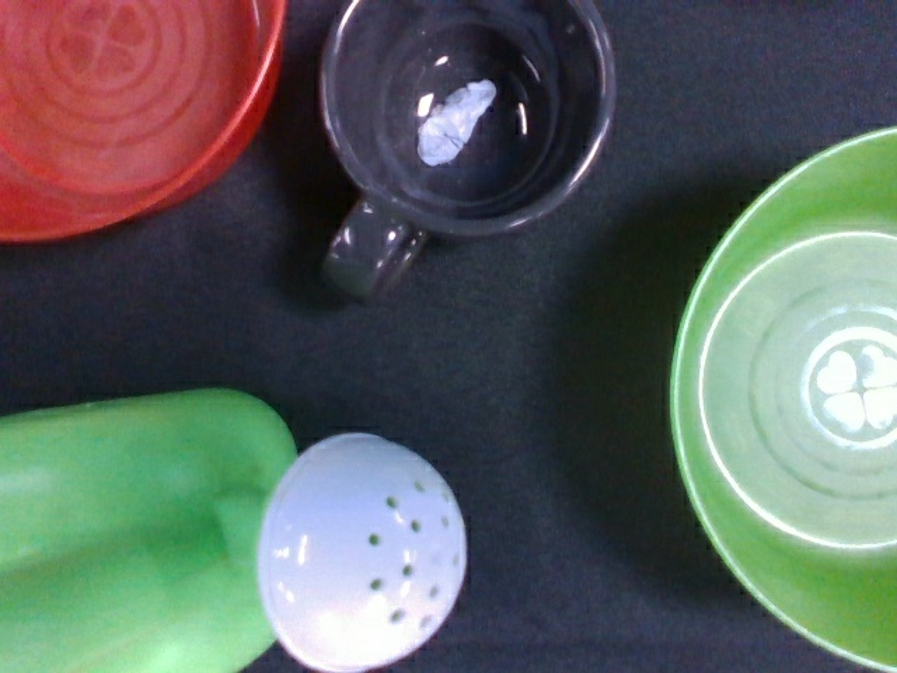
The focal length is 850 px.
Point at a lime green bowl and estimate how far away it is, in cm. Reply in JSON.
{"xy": [799, 394], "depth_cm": 22.8}
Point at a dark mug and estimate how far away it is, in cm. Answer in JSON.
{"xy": [466, 105], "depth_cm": 22.0}
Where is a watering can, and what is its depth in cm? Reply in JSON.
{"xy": [128, 533], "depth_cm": 14.2}
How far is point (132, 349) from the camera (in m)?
0.233
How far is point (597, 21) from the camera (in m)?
0.185
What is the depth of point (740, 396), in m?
0.228
